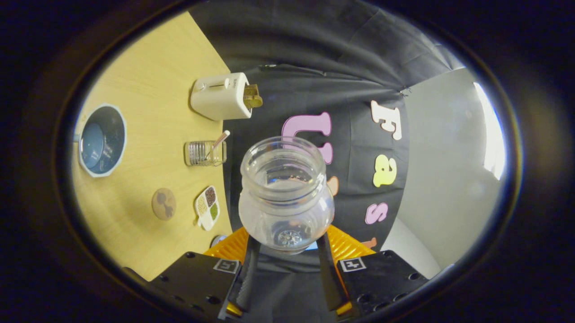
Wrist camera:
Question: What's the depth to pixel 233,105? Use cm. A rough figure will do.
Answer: 37

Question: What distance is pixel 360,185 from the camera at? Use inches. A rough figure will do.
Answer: 36

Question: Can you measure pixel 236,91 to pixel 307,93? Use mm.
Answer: 643

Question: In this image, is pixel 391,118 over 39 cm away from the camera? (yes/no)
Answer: Yes.

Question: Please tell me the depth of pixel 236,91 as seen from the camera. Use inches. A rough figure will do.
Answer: 13

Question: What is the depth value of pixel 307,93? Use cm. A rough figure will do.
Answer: 83

